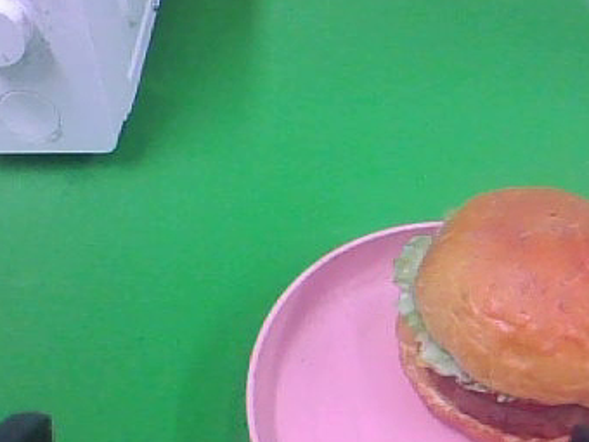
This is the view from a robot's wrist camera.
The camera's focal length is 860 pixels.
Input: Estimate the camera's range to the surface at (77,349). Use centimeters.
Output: 44.1
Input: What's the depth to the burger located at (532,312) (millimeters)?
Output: 328
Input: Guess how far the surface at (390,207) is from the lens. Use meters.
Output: 0.507
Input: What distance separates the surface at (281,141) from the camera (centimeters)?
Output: 55.0
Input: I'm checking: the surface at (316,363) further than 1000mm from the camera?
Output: No.
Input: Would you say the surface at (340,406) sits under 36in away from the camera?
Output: Yes.
